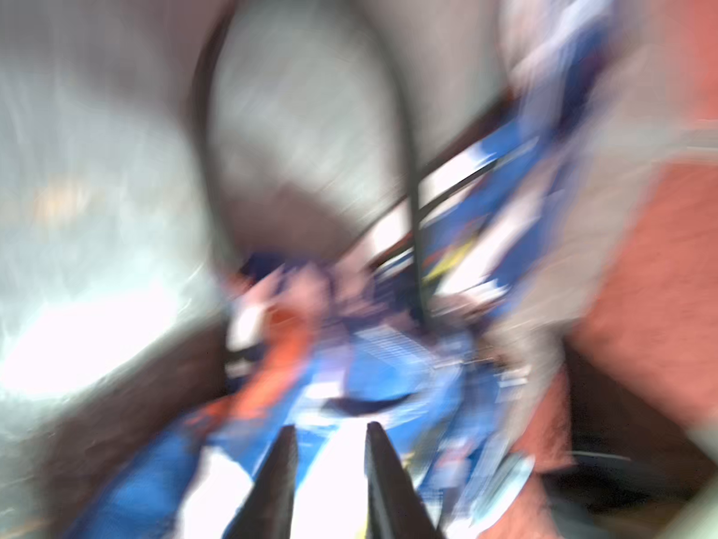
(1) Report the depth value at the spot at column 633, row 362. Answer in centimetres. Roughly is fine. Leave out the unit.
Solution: 58
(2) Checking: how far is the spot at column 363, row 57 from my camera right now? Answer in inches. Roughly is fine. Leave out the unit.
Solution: 7
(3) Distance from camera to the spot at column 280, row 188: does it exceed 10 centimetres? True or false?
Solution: true
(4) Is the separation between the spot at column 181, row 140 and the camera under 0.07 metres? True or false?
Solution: false
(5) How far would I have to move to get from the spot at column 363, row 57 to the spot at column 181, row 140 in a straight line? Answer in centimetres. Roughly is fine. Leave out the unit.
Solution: 12
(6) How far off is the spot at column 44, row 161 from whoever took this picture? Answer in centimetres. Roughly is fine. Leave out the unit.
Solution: 11
